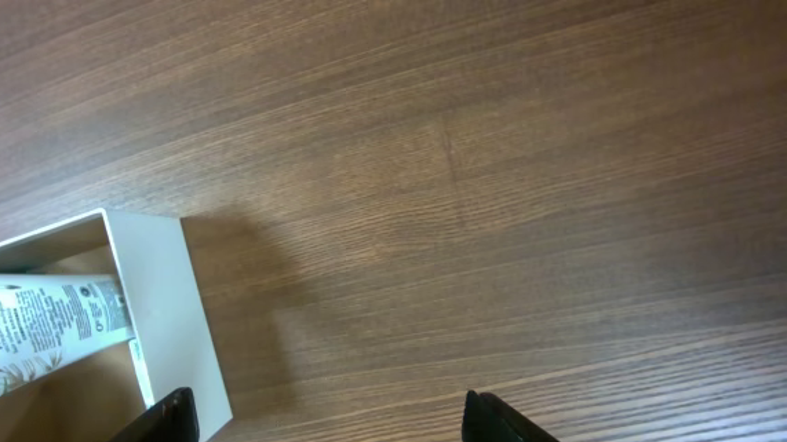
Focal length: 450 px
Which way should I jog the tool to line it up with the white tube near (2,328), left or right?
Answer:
Pretty sure it's left.
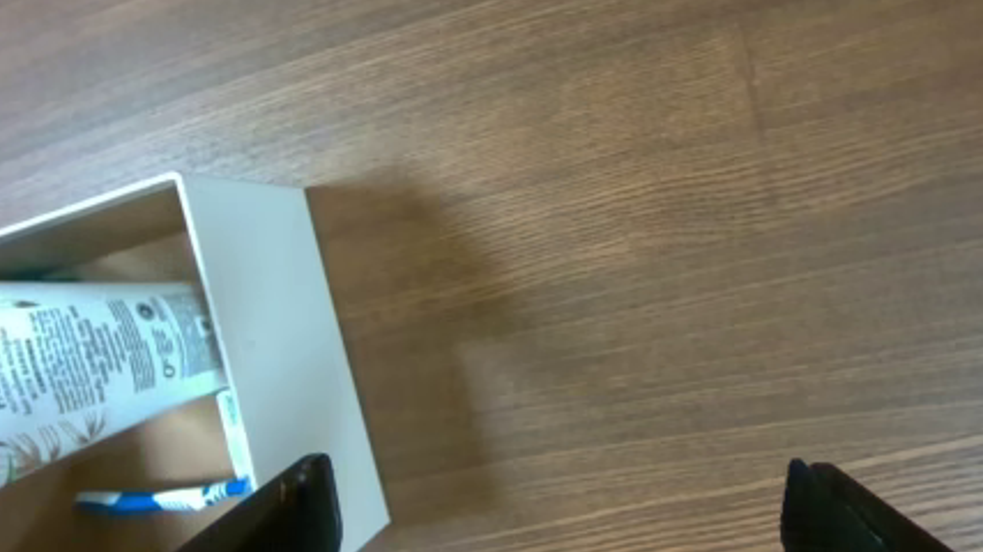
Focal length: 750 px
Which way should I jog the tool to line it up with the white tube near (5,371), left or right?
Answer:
Pretty sure it's left.
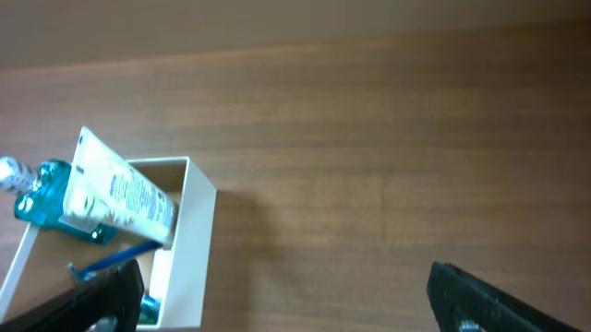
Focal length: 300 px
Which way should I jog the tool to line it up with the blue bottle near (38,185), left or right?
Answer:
Pretty sure it's left.
